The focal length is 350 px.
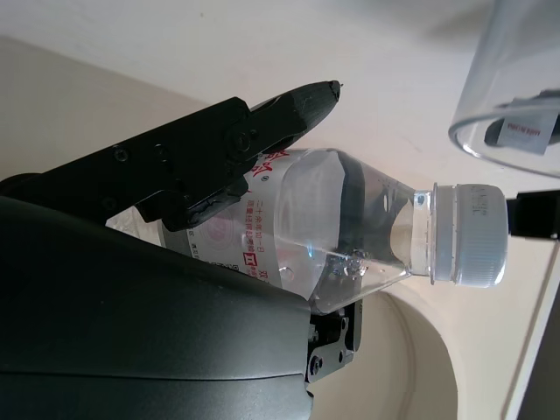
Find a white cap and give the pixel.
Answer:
[479, 235]

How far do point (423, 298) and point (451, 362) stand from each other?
0.149 meters

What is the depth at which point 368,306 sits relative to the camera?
82.9 cm

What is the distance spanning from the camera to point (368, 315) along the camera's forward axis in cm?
83.3

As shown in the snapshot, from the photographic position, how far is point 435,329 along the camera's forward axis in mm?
725

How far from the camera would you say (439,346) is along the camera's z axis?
74.0 centimetres

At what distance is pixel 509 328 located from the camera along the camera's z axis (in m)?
0.754

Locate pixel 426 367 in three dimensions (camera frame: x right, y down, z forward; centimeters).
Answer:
(32.7, 36.8, 80.0)

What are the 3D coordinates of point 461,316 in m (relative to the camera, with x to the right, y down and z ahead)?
(0.377, 0.228, 0.738)

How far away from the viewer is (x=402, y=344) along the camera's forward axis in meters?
0.855

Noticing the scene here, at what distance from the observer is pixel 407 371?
870 mm

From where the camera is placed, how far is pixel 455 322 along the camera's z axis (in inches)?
29.10
